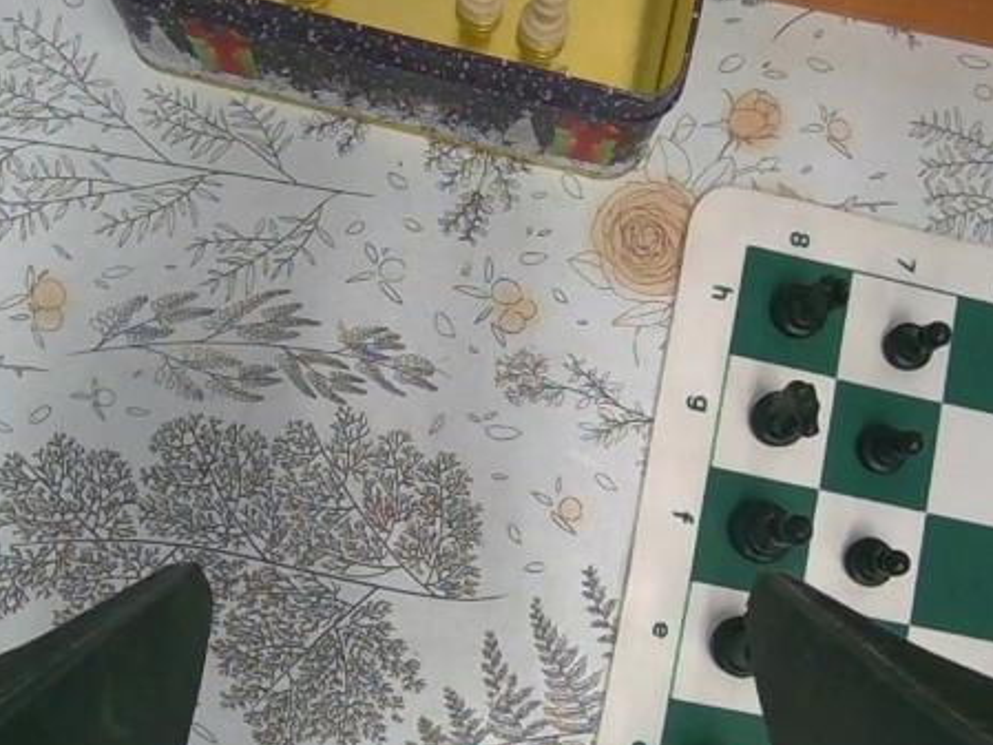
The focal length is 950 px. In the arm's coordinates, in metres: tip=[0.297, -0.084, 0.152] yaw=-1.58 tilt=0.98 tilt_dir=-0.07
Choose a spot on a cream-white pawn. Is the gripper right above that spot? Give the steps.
Cream-white pawn: at (547, 12)
Spot straight below the gripper: (445, 582)
Offset right in the picture ≈ 0.028 m
Offset up in the picture ≈ 0.174 m
Picture right, in the arm's axes = (cos(yaw), sin(yaw)) = (cos(-1.58), sin(-1.58)) = (-0.009, -1.000)
Picture up, in the arm's axes = (-sin(yaw), cos(yaw)) = (1.000, -0.009)
Move = offset right × picture right + offset up × picture up = 0.028 × (-0.009, -1.000) + 0.174 × (1.000, -0.009) = (0.174, -0.030) m
New position = tip + move = (0.297, -0.084) + (0.174, -0.030) = (0.471, -0.114) m
Length of the move = √(0.174² + (-0.030)²) = 0.177 m
Lined up (within 0.02 m)? 0.177 ≥ 0.02, so no
